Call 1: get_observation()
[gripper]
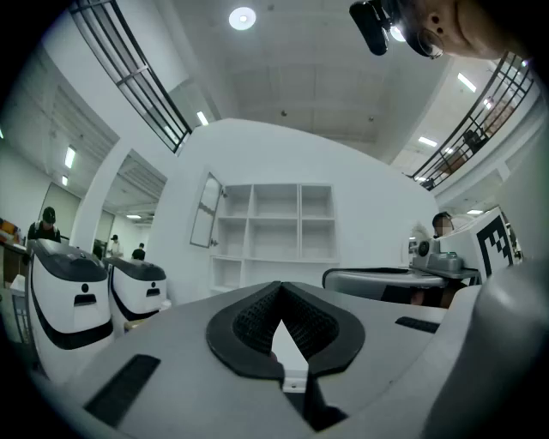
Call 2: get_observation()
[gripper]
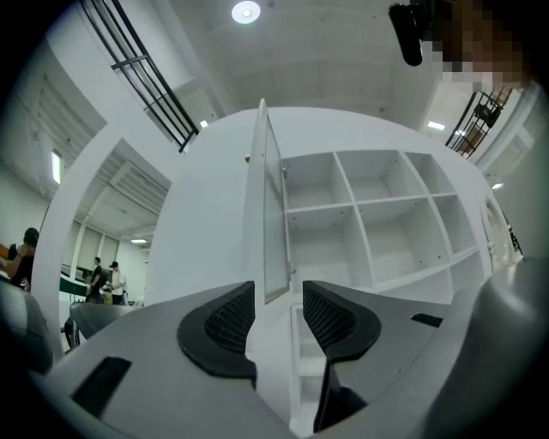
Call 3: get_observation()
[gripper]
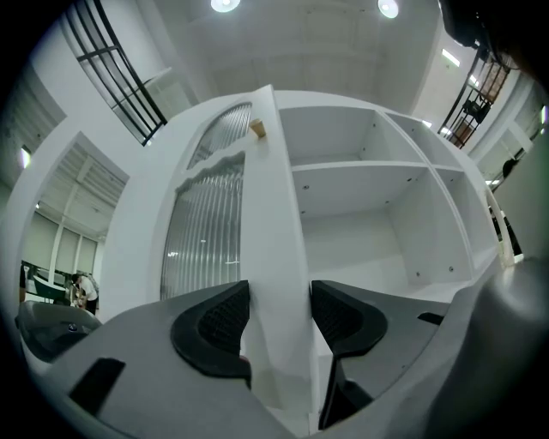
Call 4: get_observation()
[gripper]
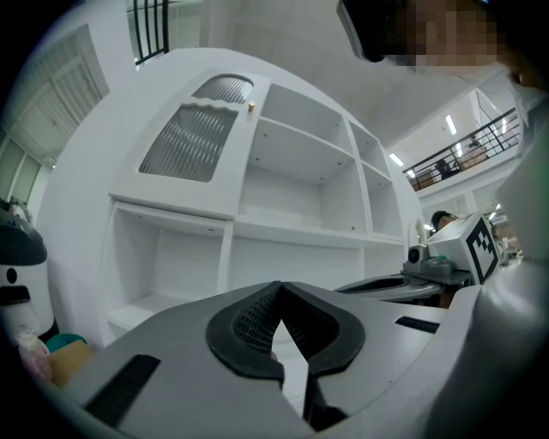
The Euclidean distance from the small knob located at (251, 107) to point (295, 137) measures one hundred sixty-six millimetres.
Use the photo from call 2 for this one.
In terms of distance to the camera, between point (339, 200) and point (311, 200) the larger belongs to point (311, 200).
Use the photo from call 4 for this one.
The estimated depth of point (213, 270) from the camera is four hundred two millimetres.
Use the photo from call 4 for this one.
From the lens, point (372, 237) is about three hundred sixty millimetres away.
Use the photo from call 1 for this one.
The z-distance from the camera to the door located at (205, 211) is eight hundred seventy-nine millimetres.
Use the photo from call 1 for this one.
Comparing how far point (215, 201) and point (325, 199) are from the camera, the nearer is point (215, 201).
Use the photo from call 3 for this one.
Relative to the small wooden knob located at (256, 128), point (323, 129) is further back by three hundred one millimetres.
